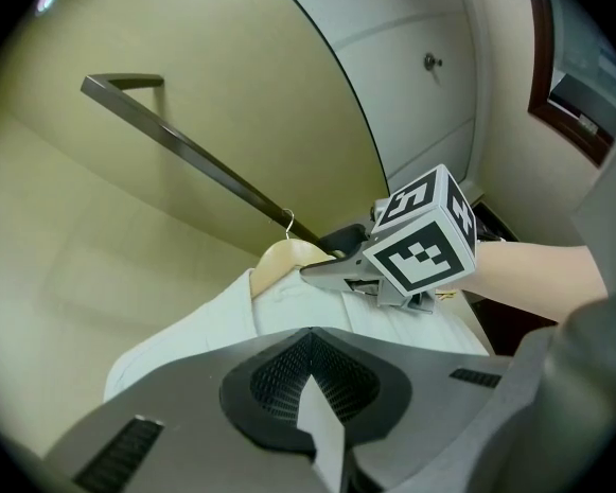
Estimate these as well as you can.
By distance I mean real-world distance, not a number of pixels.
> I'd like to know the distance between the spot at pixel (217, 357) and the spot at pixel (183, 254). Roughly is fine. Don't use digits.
thirty-nine centimetres
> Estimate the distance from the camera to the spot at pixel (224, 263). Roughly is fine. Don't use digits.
forty-five centimetres
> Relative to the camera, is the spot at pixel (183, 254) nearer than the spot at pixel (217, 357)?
no
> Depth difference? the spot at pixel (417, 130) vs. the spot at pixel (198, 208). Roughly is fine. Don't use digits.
twenty-one centimetres
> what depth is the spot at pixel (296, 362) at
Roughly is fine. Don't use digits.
eight centimetres
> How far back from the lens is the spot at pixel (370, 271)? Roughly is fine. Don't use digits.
fifteen centimetres
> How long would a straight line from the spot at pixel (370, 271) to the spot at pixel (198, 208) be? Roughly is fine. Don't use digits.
forty-five centimetres
